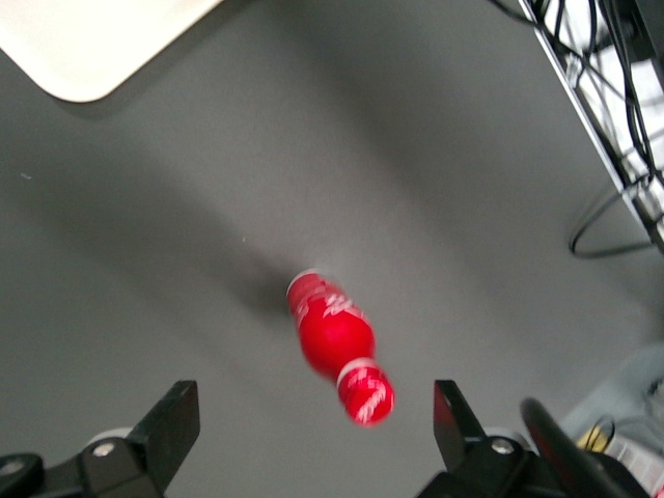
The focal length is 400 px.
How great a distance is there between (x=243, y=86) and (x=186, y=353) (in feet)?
0.777

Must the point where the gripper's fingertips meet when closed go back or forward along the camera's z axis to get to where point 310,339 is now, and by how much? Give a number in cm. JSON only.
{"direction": "forward", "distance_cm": 7.9}

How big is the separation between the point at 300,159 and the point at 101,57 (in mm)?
168

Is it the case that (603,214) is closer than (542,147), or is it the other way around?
(542,147)

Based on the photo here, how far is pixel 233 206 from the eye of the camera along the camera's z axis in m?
0.345

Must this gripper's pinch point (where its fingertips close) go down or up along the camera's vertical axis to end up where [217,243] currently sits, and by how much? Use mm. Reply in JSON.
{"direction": "up", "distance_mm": 59}

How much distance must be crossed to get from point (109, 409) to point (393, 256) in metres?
0.293

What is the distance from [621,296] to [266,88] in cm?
47.7

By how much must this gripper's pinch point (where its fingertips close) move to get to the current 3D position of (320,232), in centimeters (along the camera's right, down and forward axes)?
(-0.6, -6.9, 21.4)

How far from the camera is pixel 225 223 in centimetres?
34.6

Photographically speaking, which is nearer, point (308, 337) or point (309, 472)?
point (308, 337)

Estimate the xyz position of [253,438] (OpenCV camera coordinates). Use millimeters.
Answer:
(-81, 185, 389)

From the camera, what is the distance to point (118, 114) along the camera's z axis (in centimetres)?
31.0

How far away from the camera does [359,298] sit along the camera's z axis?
1.286 feet

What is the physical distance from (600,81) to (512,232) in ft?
0.607

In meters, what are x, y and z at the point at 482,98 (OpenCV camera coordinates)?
(0.143, -0.148, 0.388)

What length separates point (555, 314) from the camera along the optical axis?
463 mm

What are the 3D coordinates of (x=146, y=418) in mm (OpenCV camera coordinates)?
(-55, 49, 114)

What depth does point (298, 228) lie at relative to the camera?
1.191ft

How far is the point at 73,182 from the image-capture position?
0.311m

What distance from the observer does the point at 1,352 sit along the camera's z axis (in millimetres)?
320

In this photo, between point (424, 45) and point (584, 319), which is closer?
point (424, 45)

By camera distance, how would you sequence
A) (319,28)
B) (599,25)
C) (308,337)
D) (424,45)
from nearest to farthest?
(308,337)
(319,28)
(424,45)
(599,25)

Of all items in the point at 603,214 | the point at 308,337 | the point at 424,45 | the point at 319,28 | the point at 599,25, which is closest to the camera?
the point at 308,337

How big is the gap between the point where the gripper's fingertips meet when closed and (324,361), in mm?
70

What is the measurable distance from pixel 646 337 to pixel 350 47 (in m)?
0.512

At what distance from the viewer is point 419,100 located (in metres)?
0.371
